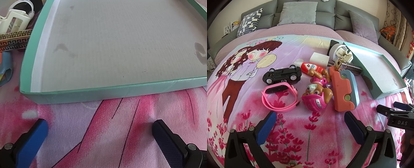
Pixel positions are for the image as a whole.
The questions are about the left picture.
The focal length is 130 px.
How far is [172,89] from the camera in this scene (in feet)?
0.356

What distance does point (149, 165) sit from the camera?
0.089 m

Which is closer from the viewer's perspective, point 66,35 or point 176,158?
point 176,158

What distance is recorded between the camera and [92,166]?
0.089 metres

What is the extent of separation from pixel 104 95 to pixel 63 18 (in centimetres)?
13.9

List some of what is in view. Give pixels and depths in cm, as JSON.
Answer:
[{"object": "empty teal tray", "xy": [129, 91], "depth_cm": 9.9}]

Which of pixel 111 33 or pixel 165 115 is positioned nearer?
pixel 165 115

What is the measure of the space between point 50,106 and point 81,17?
0.132 meters

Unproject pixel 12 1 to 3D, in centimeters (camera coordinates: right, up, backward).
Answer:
(-25.1, 23.0, -22.1)

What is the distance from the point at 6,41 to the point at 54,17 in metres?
0.086

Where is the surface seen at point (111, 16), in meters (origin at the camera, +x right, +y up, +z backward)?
(0.012, 0.100, -0.166)

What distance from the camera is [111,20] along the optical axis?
0.530 ft

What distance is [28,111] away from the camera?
0.109 meters

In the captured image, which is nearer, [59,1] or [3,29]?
[3,29]

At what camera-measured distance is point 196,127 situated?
0.331ft

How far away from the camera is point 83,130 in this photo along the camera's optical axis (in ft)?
0.340

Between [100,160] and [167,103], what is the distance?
0.083 meters

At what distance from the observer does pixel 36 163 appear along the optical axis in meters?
0.086
